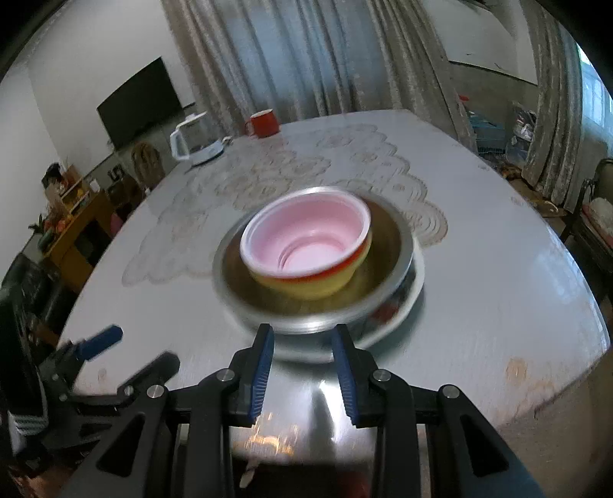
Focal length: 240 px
Q1. What's the camera depth reading for the red mug seen at <264, 123> in inches?
A1. Roughly 26.5 inches.

Q2. How far is point <282, 404> away from the shiny tabletop seen at <498, 306> in inches?
A2. Roughly 8.9 inches.

Q3. how far apart the metal bowl seen at <390, 245> and the yellow bowl seen at <317, 287>
Use inches.
A3. Roughly 2.7 inches.

Q4. Would you say the pink-lined bowl seen at <306, 238> or the white plate seen at <398, 313> is farther from the camera?
A4. The pink-lined bowl.

Q5. Depth to point <359, 110>, please. Use inches.
A5. Roughly 59.2 inches.

Q6. The white plate seen at <398, 313> and the red mug seen at <264, 123>: distance in inches?
A6. Roughly 29.5 inches.

